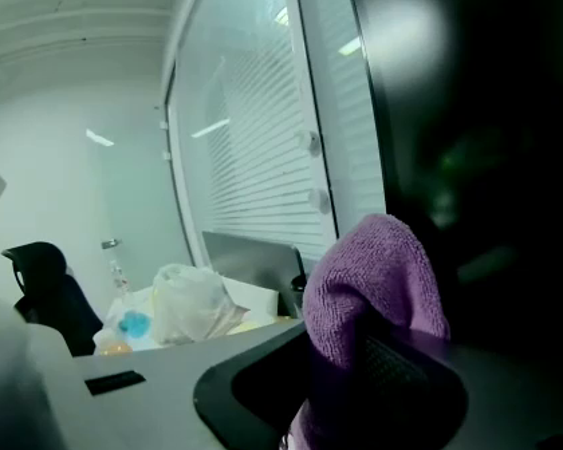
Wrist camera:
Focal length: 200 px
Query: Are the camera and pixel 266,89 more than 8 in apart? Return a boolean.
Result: True
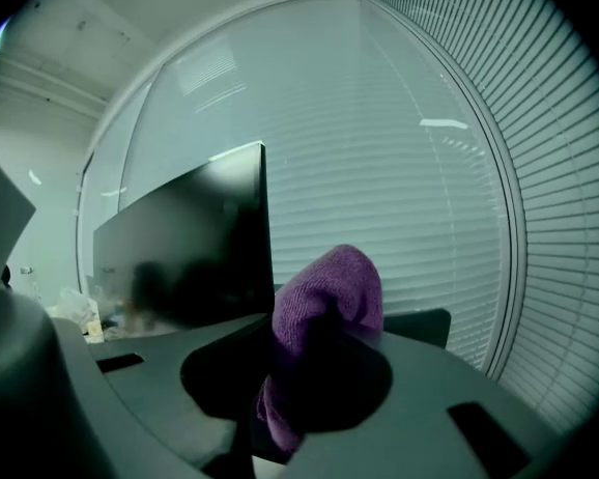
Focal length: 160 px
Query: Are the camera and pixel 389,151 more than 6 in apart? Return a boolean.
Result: True
